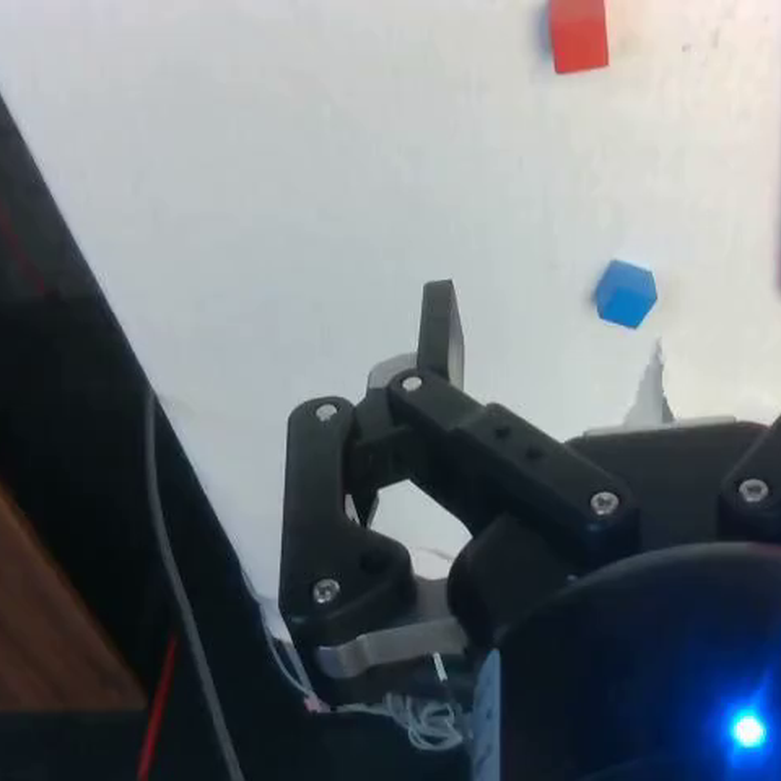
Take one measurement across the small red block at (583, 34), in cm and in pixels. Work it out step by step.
Actual size ≈ 2.8 cm
Endpoints: (550, 37), (606, 33)
Apparent size = √((606 − 550)² + (37 − 33)²) = 56 px
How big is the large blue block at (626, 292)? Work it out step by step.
Actual size ≈ 3.7 cm
Endpoints: (617, 322), (634, 267)
Apparent size = √((634 − 617)² + (322 − 267)²) = 58 px
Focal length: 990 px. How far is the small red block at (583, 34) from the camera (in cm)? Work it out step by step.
Depth = focal length × actual size / apparent size = 990 × 2.8 / 56 = 49.5 cm
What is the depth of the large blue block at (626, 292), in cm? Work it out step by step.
Depth = focal length × actual size / apparent size = 990 × 3.7 / 58 = 63.2 cm
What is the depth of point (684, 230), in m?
0.630
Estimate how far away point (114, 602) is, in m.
1.530
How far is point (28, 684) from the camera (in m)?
1.126
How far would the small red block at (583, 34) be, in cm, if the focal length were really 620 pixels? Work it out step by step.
Depth = focal length × actual size / apparent size = 620 × 2.8 / 56 = 31.0 cm
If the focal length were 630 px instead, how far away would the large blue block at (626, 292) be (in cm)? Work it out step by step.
Depth = focal length × actual size / apparent size = 630 × 3.7 / 58 = 40.2 cm
